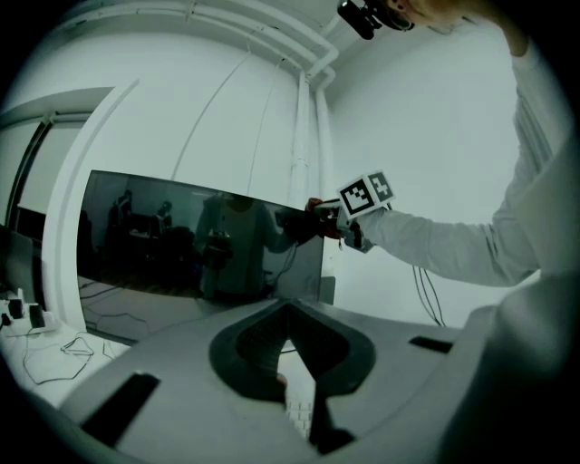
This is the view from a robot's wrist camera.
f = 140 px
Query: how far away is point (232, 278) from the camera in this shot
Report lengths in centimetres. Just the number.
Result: 26.2
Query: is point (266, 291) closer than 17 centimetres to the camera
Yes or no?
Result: No
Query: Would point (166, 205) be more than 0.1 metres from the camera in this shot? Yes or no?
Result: Yes
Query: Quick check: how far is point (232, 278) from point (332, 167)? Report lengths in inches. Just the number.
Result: 31.3
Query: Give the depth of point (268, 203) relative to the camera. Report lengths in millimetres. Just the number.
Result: 314
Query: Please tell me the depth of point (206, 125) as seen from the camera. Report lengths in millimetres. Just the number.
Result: 472
